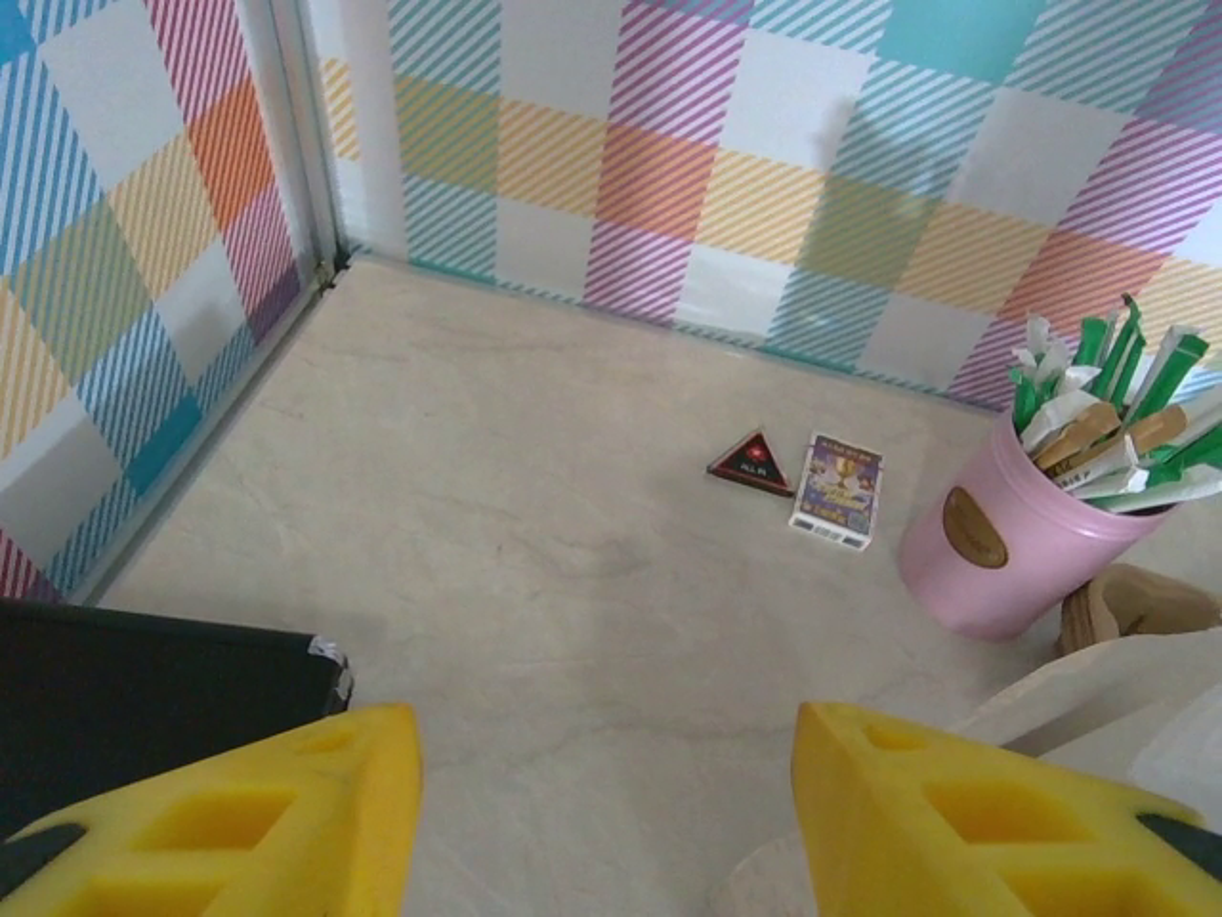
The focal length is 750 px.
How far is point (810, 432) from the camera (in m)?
0.628
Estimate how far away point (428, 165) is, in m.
0.642
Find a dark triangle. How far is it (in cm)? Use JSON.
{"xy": [749, 463], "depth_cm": 58.9}
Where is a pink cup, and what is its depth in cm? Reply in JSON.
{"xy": [1041, 543], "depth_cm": 44.0}
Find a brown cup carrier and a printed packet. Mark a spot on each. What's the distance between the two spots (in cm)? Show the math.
Brown cup carrier: at (1127, 600), depth ≈ 49.0 cm
Printed packet: at (837, 491), depth ≈ 56.9 cm
Gap across the image ≈ 18.2 cm
Depth gap = 56.9 - 49.0 = 7.9 cm
Distance = √(gap across the image² + depth gap²) = √(18.2² + 7.9²) = 19.8 cm
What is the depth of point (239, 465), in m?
0.540
